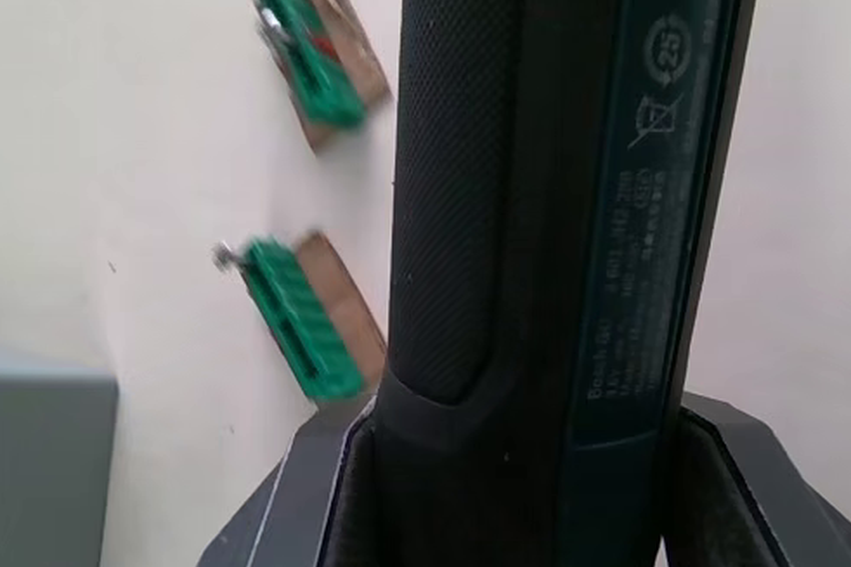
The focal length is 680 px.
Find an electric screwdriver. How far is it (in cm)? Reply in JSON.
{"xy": [569, 77], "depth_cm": 5.7}
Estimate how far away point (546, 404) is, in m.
0.066
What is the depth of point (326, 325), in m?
0.175
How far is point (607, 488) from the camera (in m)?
0.071
